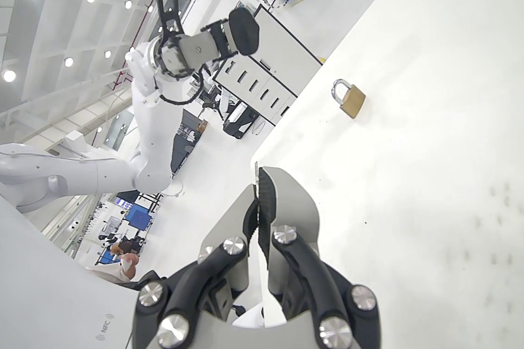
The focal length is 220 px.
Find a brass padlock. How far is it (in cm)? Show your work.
Location: (354, 97)
Edge pixels: (340, 105), (356, 86)
Size in the image = √((356 - 340)² + (105 - 86)²) = 25 px
True size ≈ 4.2 cm
Depth = focal length × true size / size in the image = 220 × 4.2 / 25 = 37.0 cm
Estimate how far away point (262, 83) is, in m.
2.116
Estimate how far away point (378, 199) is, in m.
0.252
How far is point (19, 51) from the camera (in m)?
2.905
